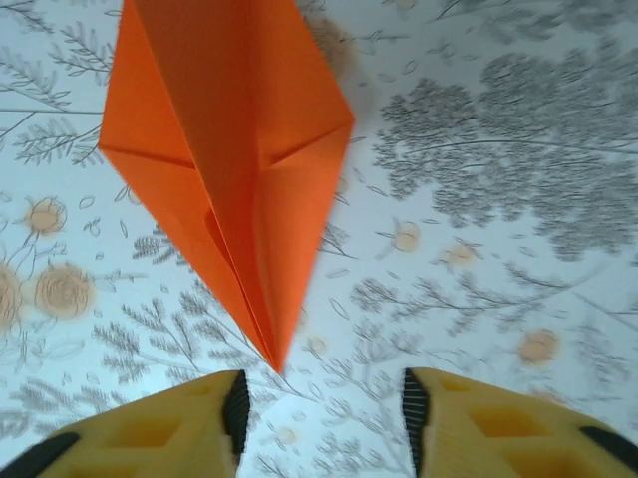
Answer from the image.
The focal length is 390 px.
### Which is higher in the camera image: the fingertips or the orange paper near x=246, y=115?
the orange paper near x=246, y=115

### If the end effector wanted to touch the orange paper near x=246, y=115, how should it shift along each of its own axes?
34 millimeters to the left, then 48 millimeters up, then 112 millimeters forward

